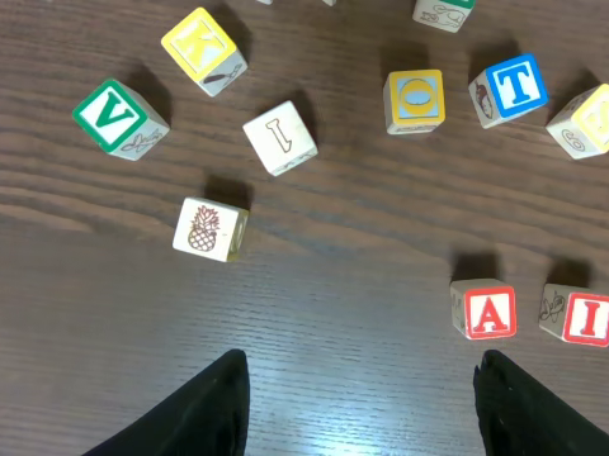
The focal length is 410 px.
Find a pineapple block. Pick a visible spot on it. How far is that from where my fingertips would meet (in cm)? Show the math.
Where the fingertips would meet: at (355, 374), depth ~ 9.5 cm
Pineapple block: at (207, 228), depth ~ 22.5 cm
Ahead = object depth - fingertip depth = 22.5 - 9.5 = 13.0 cm
Right of the fingertips ~ -8.2 cm
Down from the fingertips ~ -3.4 cm
Straight-line distance = sqrt(ahead**2 + right**2 + down**2) = sqrt(13.0**2 + (-8.2)**2 + (-3.4)**2) = 15.7 cm
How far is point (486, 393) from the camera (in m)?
0.088
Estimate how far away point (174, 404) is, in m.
0.068
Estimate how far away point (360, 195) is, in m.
0.259
